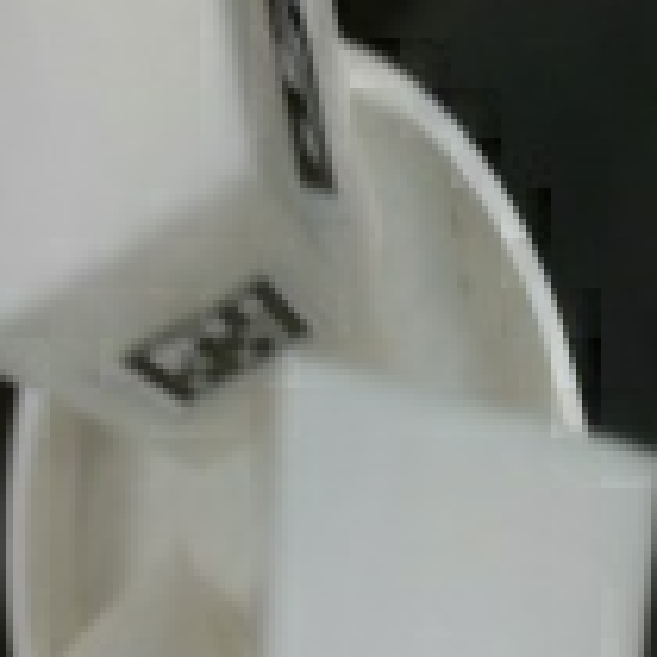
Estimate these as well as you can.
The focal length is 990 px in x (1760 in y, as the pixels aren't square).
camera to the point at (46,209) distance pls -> 10.6 centimetres
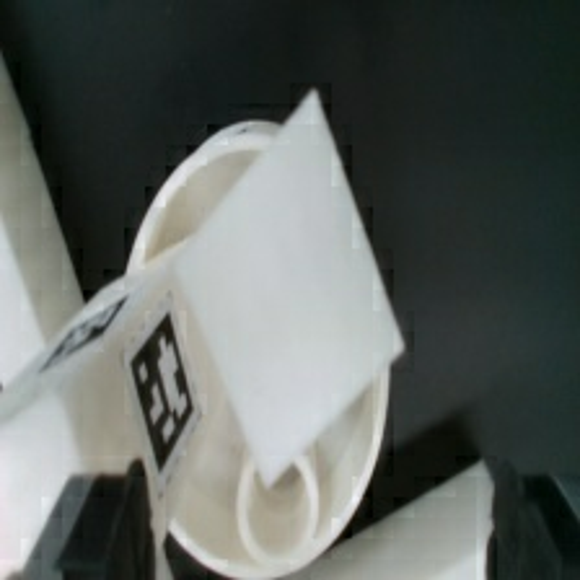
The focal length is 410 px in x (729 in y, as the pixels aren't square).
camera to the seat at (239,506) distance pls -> 16.0 centimetres
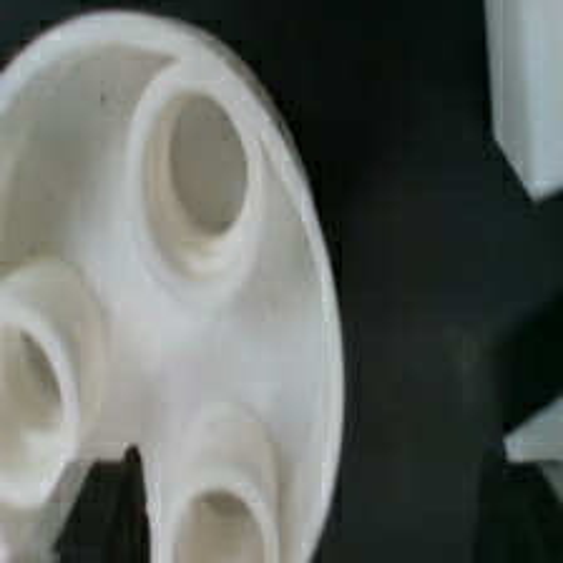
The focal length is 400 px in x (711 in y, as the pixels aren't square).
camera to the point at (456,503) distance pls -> 14.6 centimetres
